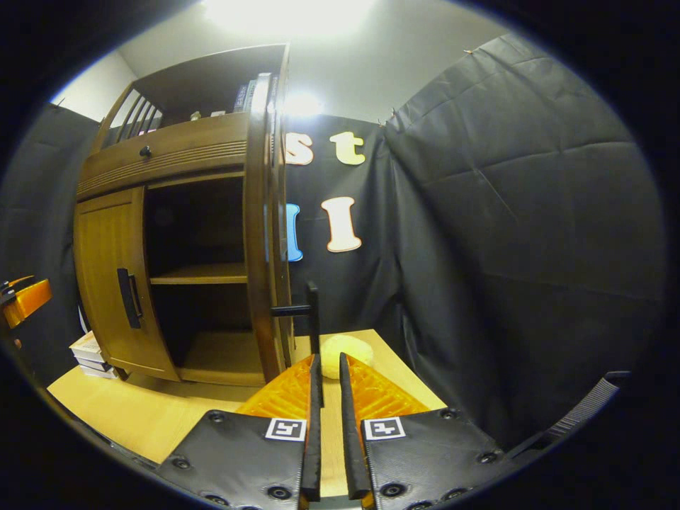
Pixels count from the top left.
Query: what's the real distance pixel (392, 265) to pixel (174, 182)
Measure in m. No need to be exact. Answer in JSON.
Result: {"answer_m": 1.03}
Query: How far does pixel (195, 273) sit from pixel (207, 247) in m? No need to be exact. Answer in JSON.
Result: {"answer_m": 0.29}
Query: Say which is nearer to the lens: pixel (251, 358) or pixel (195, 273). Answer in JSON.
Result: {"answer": "pixel (195, 273)"}
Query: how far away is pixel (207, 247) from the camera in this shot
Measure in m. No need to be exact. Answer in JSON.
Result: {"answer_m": 0.64}
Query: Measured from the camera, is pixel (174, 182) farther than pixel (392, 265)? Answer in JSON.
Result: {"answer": false}
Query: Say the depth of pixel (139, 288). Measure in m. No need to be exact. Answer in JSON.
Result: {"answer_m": 0.32}
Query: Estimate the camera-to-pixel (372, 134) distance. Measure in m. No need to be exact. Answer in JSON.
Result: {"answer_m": 1.22}
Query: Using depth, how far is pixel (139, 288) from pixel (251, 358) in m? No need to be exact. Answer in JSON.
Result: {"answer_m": 0.35}
